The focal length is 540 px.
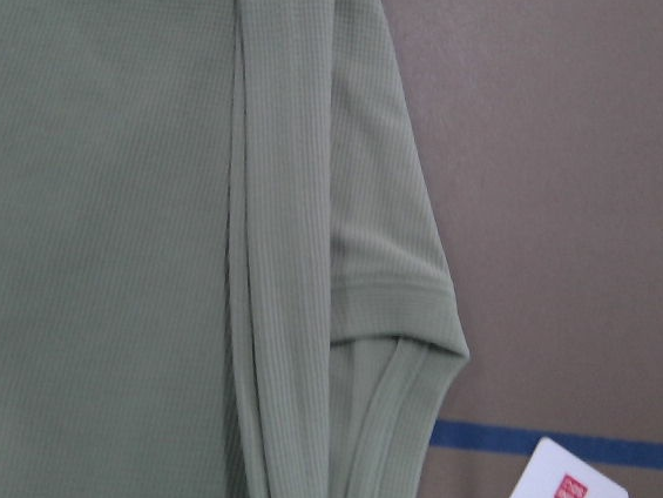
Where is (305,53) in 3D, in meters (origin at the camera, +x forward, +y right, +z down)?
(0.220, -0.011, -0.080)

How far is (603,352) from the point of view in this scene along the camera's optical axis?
0.719 feet

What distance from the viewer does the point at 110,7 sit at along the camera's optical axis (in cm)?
21.5

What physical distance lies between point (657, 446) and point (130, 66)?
25.6 centimetres

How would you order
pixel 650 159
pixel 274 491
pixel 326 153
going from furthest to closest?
1. pixel 650 159
2. pixel 326 153
3. pixel 274 491

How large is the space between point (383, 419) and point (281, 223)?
81mm

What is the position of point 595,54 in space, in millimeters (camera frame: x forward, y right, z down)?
(243, 119, -88)

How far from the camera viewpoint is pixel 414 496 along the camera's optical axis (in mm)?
199

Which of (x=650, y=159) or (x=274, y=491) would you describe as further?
(x=650, y=159)

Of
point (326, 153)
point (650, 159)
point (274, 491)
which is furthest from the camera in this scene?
point (650, 159)

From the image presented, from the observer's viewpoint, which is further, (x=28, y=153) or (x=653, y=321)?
(x=653, y=321)

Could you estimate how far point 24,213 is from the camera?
196mm

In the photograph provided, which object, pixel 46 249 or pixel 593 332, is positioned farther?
pixel 593 332

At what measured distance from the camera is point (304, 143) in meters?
0.210

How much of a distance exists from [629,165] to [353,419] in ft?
0.528

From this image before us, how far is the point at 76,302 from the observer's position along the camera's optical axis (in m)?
0.193

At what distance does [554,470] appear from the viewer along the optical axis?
20.8cm

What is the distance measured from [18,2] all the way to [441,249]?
7.58 inches

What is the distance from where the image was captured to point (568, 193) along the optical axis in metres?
0.229

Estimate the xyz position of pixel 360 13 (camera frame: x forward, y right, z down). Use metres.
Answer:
(0.229, 0.012, -0.100)

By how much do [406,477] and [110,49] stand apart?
0.650 ft

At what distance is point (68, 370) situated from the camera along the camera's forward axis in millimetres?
189

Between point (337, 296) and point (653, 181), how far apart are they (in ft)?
0.487
